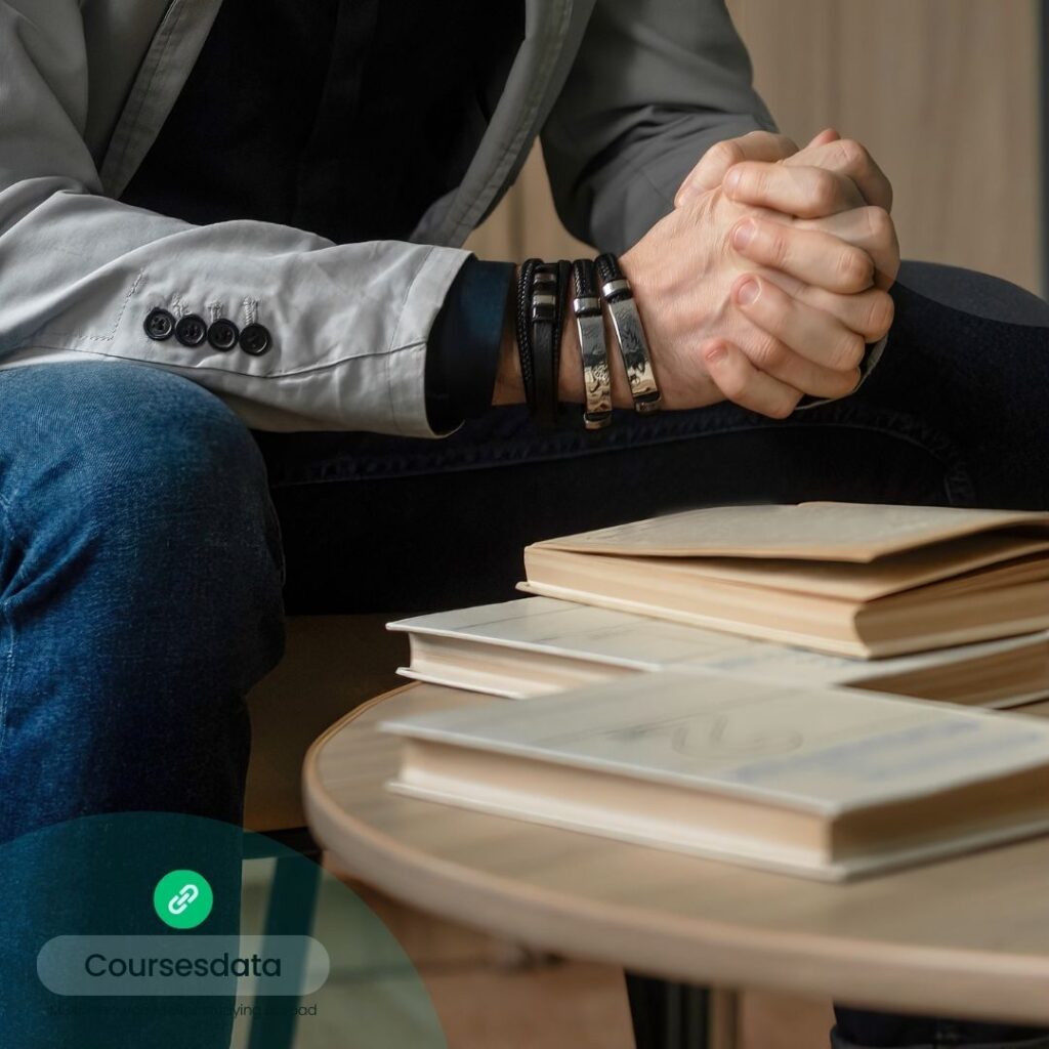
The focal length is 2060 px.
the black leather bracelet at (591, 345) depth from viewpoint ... 0.880 m.
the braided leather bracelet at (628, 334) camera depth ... 0.880 m.
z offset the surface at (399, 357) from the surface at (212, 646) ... 0.115 m.
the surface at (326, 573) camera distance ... 0.987 m.
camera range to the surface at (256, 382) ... 0.866 m.
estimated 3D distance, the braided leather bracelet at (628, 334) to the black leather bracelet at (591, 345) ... 0.017 m.
